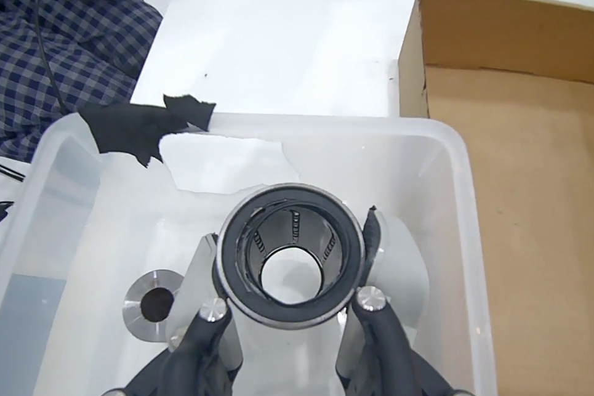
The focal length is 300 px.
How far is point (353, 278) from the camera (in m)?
0.099
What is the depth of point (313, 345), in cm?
19.1
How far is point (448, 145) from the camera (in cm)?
12.5
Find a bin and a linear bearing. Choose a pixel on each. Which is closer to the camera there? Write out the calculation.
Bin: at (319, 124), depth ≈ 13.3 cm
Linear bearing: at (232, 270), depth ≈ 10.1 cm
Depths: 10.1 < 13.3
Closer: linear bearing
